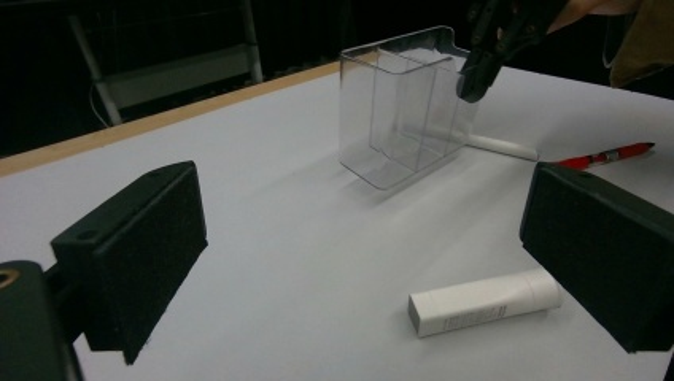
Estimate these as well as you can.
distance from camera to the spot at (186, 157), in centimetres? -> around 38.7 centimetres
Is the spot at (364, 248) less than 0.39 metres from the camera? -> yes
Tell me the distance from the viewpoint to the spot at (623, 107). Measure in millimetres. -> around 453 millimetres
